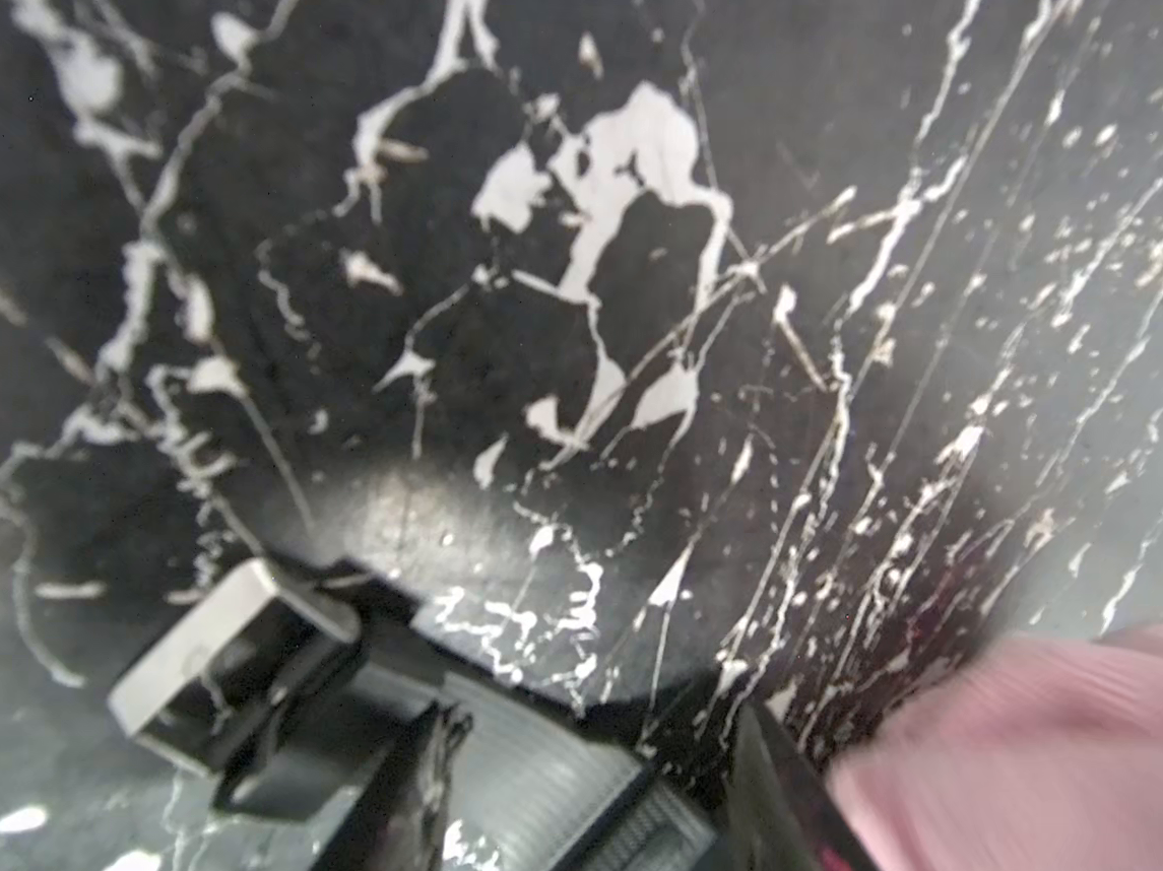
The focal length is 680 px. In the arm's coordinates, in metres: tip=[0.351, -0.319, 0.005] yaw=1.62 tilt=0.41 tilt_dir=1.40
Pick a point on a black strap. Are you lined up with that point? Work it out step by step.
Black strap: pixel (589, 869)
Spot straight below the gripper: (571, 678)
Error right in the picture ≈ -0.001 m
Error up in the picture ≈ -0.039 m
Picture right, in the arm's axes = (cos(yaw), sin(yaw)) = (cos(1.62), sin(1.62)) = (-0.049, 0.999)
Picture up, in the arm's axes = (-sin(yaw), cos(yaw)) = (-0.999, -0.049)
Move = error right × picture right + error up × picture up = -0.001 × (-0.049, 0.999) + (-0.039) × (-0.999, -0.049) = (0.039, 0.001) m
New position = tip + move = (0.351, -0.319) + (0.039, 0.001) = (0.390, -0.318) m
Length of the move = √(0.039² + 0.001²) = 0.039 m
Lined up (within 0.02 m)? 0.039 ≥ 0.02, so no
